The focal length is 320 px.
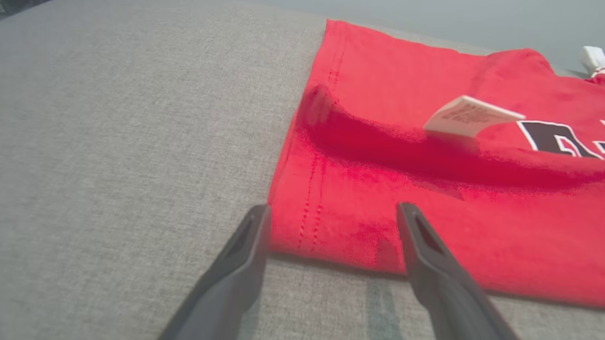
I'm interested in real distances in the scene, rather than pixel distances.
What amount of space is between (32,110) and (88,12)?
0.144 meters

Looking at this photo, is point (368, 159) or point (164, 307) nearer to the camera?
point (164, 307)

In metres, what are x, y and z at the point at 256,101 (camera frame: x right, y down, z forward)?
(-0.027, -0.040, 0.192)

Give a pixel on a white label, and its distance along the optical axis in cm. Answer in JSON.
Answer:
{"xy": [470, 116], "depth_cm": 13.5}

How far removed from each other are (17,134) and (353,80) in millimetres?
183

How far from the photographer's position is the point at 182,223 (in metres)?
0.134

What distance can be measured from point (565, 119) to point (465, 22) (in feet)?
1.369

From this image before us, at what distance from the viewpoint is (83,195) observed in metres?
0.141

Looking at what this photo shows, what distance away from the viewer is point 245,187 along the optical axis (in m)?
0.147

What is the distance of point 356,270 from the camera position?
0.123 m

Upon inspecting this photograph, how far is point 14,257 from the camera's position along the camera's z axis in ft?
0.400

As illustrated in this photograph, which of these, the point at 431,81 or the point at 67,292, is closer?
the point at 67,292

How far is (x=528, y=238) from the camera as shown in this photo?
0.124 meters

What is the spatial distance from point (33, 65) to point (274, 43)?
6.19 inches

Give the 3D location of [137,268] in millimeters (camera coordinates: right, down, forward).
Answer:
(-60, 36, 121)

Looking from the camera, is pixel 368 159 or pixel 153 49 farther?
pixel 153 49

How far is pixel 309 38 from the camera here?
270mm

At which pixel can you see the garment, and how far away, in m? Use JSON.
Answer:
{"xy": [506, 221], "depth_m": 0.131}

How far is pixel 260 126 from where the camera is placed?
0.177m
